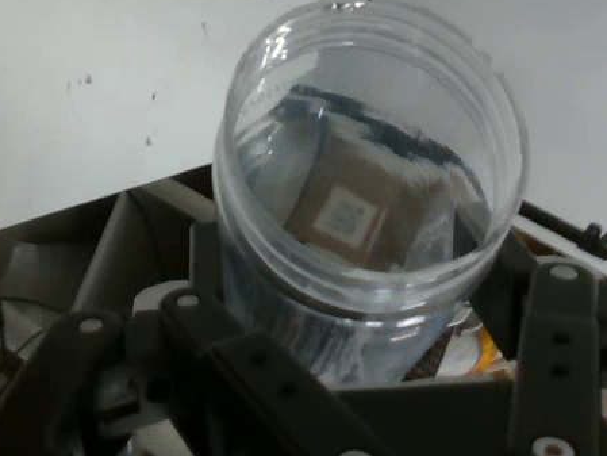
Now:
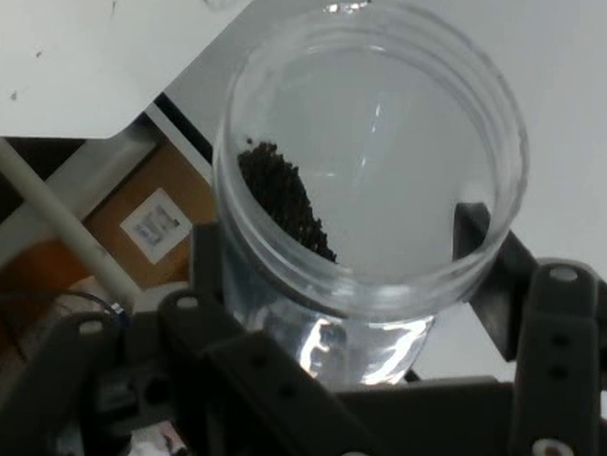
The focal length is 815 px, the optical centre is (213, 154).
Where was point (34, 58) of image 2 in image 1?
[151, 101]
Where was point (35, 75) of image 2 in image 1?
[159, 115]
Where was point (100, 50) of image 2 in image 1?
[210, 71]
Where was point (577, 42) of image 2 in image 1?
out of view
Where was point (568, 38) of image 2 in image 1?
out of view
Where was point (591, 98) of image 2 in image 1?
out of view
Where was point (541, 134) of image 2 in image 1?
out of view
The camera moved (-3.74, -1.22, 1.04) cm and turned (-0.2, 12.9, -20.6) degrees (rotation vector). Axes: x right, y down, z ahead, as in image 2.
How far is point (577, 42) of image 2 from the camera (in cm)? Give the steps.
Match in image 1: out of view, so can't triangulate
Depth by eye ~ 99.7 cm
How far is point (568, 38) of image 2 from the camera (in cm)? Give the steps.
Match in image 1: out of view, so can't triangulate
Depth by eye ~ 100.0 cm
